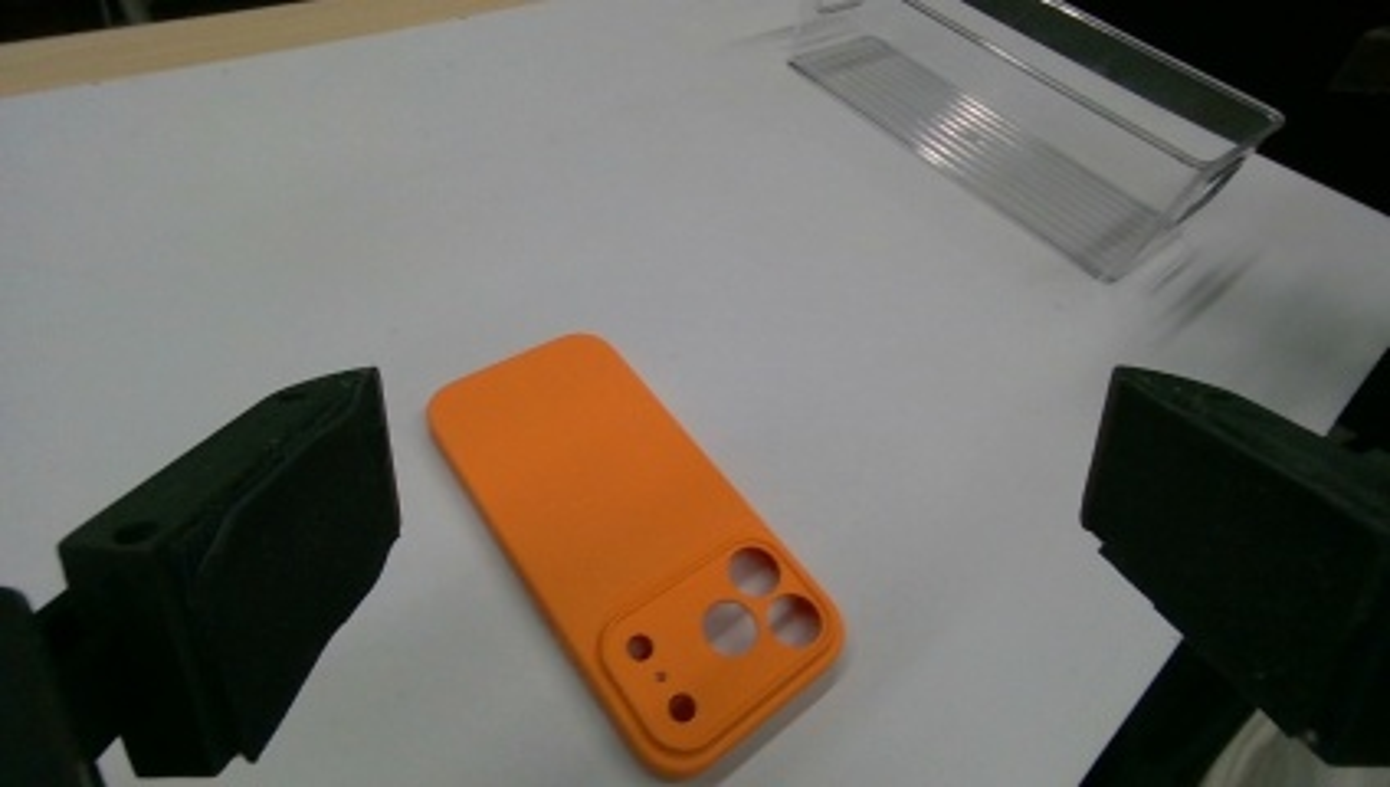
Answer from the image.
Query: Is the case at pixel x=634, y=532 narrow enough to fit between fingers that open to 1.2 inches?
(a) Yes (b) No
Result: b
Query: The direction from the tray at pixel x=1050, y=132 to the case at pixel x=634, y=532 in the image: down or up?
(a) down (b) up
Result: a
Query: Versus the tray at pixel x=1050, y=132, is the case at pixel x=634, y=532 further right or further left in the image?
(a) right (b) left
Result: b
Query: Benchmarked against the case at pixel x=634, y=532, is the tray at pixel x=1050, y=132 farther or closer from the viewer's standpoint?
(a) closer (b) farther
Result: b
